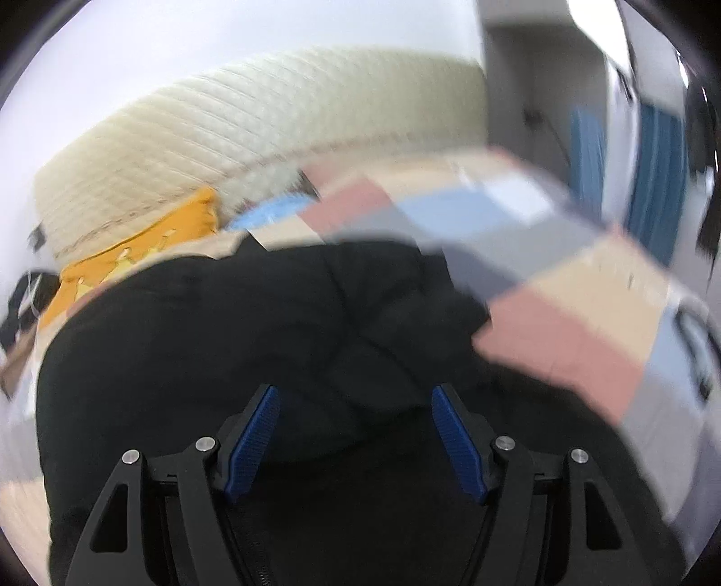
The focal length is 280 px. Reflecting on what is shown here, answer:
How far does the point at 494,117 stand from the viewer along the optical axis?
0.84m

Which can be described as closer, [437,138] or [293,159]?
[293,159]

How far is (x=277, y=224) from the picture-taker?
1.874 ft

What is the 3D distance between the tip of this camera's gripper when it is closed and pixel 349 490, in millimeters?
80

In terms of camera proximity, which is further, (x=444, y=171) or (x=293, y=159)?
(x=293, y=159)

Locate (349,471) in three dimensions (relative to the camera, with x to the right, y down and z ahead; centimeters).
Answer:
(-0.6, 10.2, 16.1)

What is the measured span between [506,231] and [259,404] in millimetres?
552

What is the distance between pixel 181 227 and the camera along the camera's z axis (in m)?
0.52

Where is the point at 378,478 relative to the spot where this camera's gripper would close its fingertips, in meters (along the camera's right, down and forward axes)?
(0.014, 0.071, 0.026)

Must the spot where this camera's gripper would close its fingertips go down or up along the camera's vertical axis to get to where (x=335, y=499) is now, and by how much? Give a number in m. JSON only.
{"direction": "down", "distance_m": 0.081}

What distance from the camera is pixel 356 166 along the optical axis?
667mm

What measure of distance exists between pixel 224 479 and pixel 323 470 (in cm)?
11.6

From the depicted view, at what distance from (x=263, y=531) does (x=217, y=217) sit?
2.388ft

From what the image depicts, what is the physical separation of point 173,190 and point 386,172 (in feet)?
1.97

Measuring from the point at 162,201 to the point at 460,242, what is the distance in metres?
0.79

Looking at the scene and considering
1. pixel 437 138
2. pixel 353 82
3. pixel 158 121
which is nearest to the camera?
pixel 158 121

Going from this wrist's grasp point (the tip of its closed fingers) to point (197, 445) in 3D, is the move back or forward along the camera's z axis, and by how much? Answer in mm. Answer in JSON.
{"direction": "back", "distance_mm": 62}

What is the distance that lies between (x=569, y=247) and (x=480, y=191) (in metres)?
0.25

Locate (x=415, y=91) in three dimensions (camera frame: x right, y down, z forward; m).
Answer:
(0.194, -0.746, 0.685)

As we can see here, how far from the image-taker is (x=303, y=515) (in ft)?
0.45

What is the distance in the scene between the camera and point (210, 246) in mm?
484

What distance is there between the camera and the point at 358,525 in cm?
13.1

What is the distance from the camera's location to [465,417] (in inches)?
3.58

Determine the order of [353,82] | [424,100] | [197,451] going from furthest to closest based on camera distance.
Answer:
1. [424,100]
2. [353,82]
3. [197,451]

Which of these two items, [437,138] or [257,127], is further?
[437,138]

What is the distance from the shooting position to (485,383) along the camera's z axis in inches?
7.96

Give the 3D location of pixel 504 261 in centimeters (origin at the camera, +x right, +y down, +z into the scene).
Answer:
(24.4, -8.9, 40.9)
